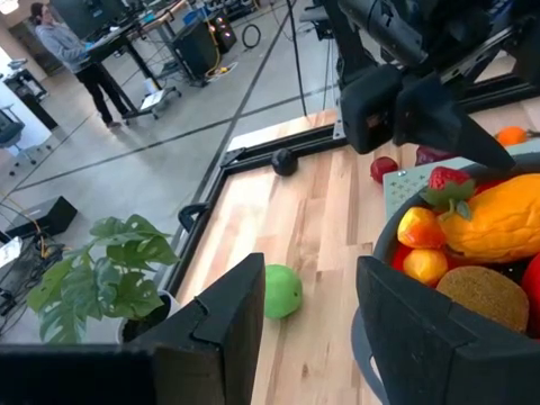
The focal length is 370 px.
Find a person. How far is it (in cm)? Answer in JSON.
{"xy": [83, 56], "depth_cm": 370.1}
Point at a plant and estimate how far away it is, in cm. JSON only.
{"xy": [107, 276], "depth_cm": 42.9}
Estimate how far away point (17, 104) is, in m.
5.13
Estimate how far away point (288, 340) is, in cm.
49.9
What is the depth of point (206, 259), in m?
0.70
